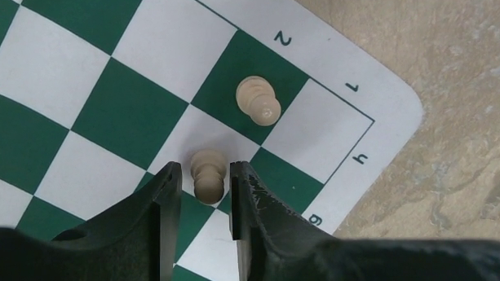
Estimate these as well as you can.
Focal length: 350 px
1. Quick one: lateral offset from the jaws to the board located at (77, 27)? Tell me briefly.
My estimate is 2.0 inches left.
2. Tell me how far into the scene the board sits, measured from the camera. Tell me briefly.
Close to 5.3 inches.
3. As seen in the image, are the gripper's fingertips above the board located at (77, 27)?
No.
